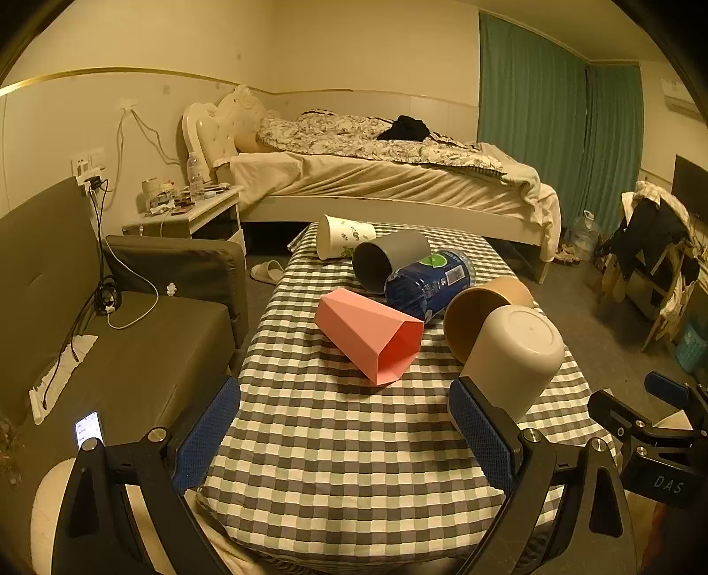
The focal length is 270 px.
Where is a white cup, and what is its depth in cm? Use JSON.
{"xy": [337, 234], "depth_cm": 39.2}
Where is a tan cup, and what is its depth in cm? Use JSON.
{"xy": [468, 310], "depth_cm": 27.5}
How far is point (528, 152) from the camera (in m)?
2.155
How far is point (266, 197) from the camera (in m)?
1.284
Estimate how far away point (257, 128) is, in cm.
145.6
